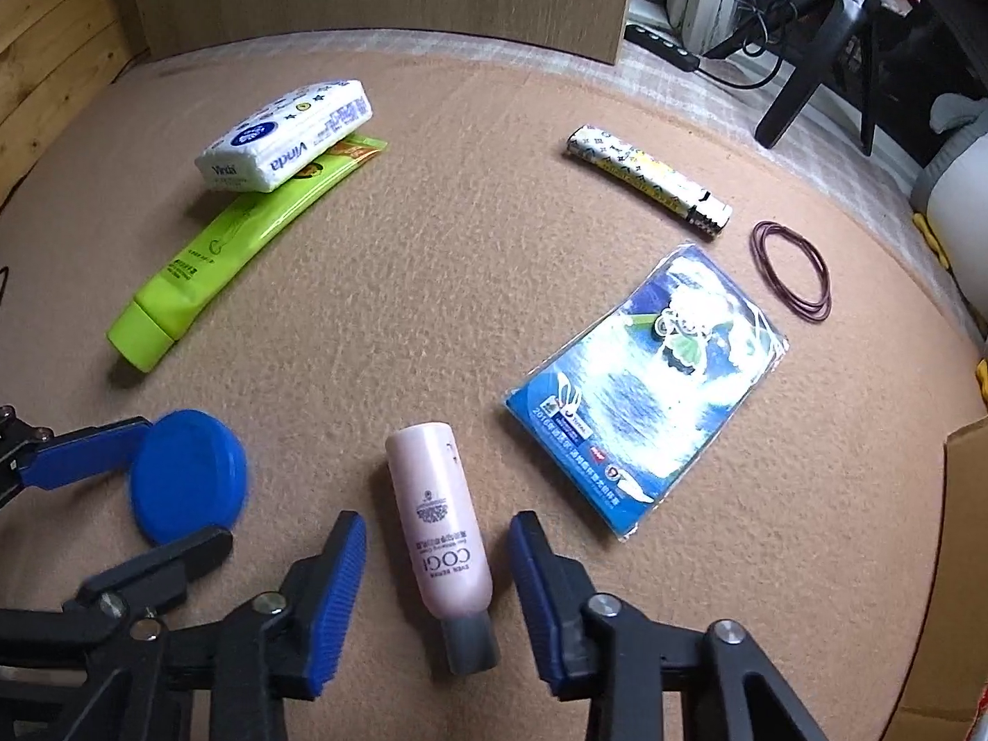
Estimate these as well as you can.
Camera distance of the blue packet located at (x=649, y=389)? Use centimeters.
Close to 12.9 cm.
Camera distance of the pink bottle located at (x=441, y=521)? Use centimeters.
Close to 11.2 cm.
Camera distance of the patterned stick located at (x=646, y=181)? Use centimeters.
Close to 15.5 cm.
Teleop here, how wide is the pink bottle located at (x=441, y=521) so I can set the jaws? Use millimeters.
Maybe 21 mm.
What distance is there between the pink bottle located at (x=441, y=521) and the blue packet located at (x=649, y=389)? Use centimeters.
Approximately 8.0 cm.
